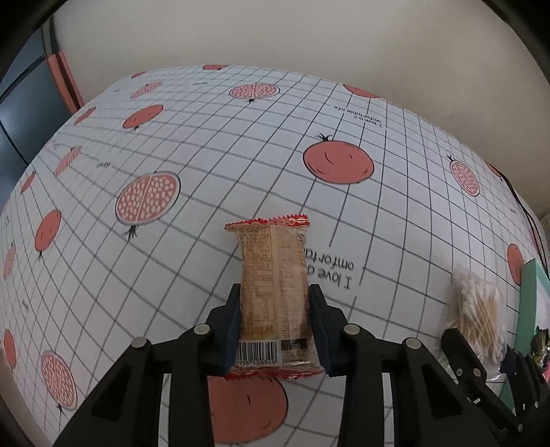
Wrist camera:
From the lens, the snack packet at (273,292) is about 0.103 m away.
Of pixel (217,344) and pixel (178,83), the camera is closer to pixel (217,344).
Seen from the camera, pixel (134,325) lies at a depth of 0.115 m.
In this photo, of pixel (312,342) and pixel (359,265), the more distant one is pixel (359,265).
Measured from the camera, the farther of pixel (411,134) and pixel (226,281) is pixel (411,134).
